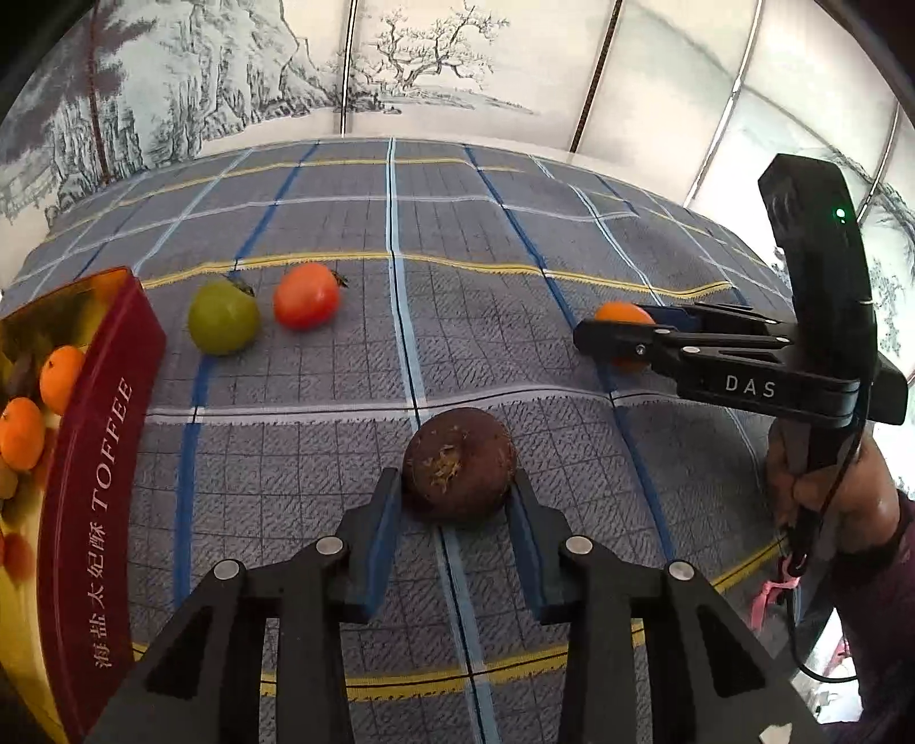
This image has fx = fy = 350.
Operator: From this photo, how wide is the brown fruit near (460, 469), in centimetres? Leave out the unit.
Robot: 3.6
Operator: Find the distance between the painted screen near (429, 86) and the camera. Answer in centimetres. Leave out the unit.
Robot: 47.2
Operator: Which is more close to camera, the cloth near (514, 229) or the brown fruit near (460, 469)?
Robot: brown fruit
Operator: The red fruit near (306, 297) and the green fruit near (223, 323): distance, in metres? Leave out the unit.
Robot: 0.042
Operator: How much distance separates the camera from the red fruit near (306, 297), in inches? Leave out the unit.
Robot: 6.0
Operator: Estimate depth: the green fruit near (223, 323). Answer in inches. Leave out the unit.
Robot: 5.2
